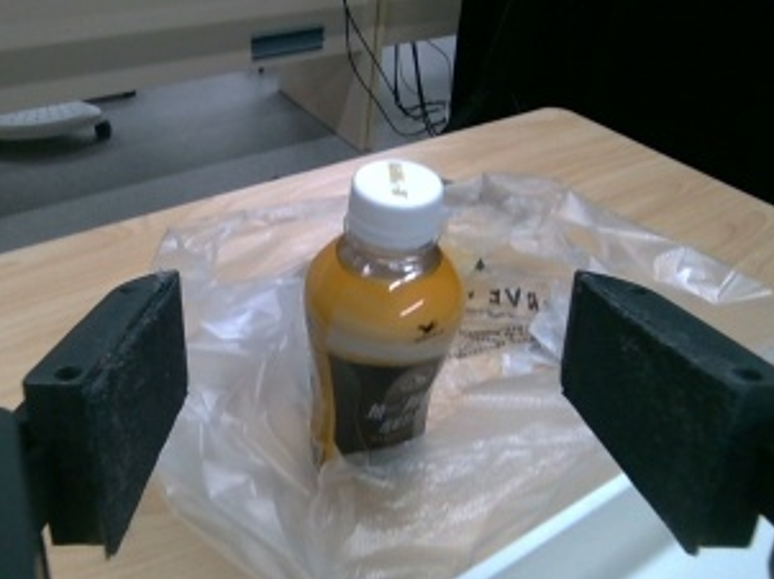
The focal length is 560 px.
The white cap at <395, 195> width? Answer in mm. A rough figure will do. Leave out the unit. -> 29
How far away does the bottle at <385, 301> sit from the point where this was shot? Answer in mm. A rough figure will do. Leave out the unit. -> 182
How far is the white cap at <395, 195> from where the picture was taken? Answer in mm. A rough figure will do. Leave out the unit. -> 170
